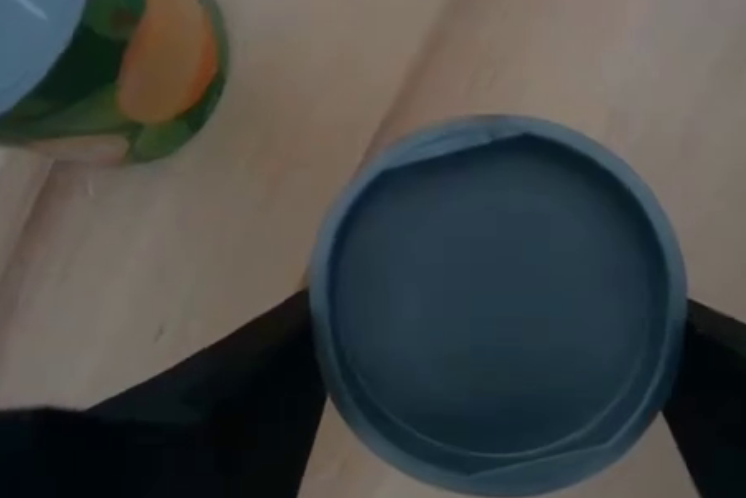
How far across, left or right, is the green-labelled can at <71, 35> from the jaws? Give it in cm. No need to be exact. I'd say 8 centimeters left.
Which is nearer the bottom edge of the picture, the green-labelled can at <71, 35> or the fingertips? The fingertips are closer to the bottom edge than the green-labelled can at <71, 35>.
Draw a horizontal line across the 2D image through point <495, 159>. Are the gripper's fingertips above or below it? The gripper's fingertips appear below point <495, 159> in the 2D image.
